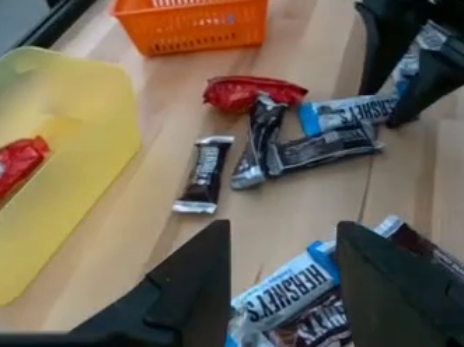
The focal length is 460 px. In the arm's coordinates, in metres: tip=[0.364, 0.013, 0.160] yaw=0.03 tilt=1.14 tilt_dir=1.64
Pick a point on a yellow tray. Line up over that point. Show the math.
Yellow tray: at (53, 95)
Going straight down, the gripper lands: below the picture
Gap right in the picture ≈ -0.189 m
Gap up in the picture ≈ 0.258 m
Picture right, in the arm's axes = (cos(yaw), sin(yaw)) = (cos(0.03), sin(0.03)) = (1.000, 0.030)
Picture up, in the arm's axes = (-sin(yaw), cos(yaw)) = (-0.030, 1.000)
Move = gap right * picture right + gap up * picture up = -0.189 * (1.000, 0.030) + 0.258 * (-0.030, 1.000) = (-0.197, 0.252) m
Goal = tip + move = (0.364, 0.013) + (-0.197, 0.252) = (0.167, 0.265) m
Distance to move = sqrt((-0.197)^2 + 0.252^2) = 0.320 m
Already lined up (within 0.02 m)? 0.320 >= 0.02, so no
